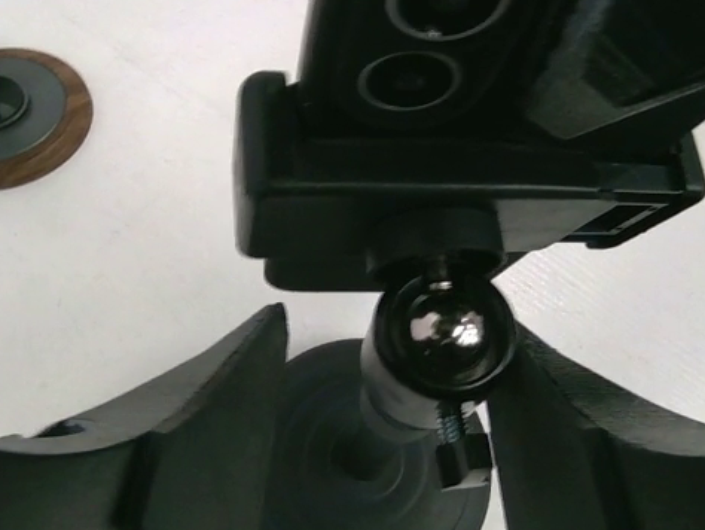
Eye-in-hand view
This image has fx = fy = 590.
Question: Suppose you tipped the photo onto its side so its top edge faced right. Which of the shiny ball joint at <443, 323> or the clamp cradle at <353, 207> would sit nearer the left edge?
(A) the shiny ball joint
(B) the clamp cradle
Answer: A

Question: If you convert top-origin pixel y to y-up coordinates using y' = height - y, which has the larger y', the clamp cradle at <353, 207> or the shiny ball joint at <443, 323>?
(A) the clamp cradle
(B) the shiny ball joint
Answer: A

